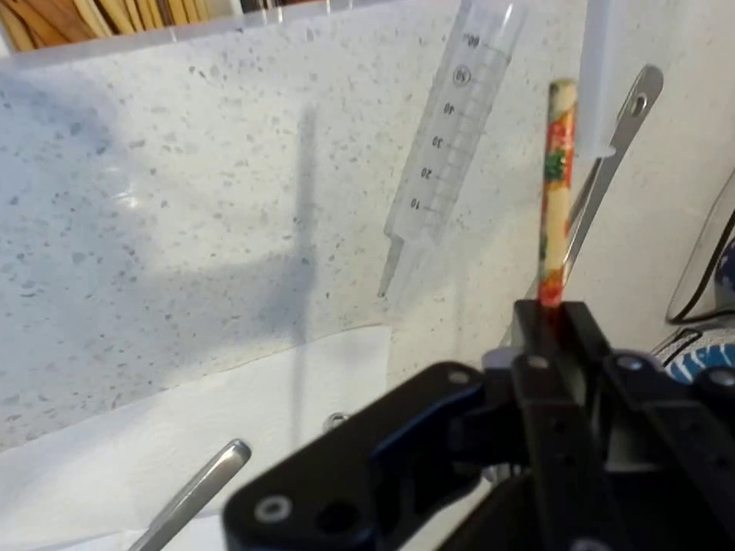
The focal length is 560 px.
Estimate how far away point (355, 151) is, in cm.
28.6
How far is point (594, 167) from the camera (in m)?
0.43
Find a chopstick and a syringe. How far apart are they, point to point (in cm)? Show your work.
Chopstick: pixel (556, 183), depth ≈ 15.5 cm
Syringe: pixel (443, 138), depth ≈ 29.3 cm
Offset across the image ≈ 5.7 cm
Depth offset = 29.3 - 15.5 = 13.8 cm
Total distance = sqrt(offset across the image^2 + depth offset^2) = sqrt(5.7^2 + 13.8^2) = 14.9 cm
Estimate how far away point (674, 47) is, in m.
0.43
